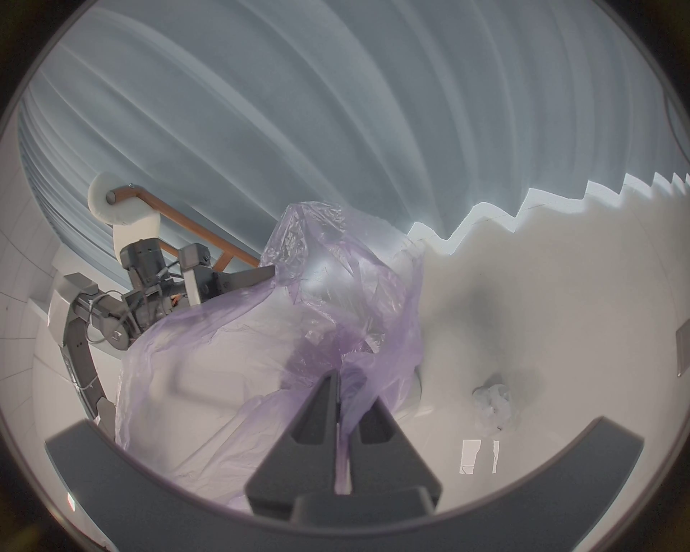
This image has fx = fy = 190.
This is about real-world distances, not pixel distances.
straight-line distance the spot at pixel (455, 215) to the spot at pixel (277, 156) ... 0.515 metres
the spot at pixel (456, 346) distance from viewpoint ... 0.379 metres
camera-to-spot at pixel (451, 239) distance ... 0.527 metres
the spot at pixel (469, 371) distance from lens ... 0.334 metres
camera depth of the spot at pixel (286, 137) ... 0.355 metres
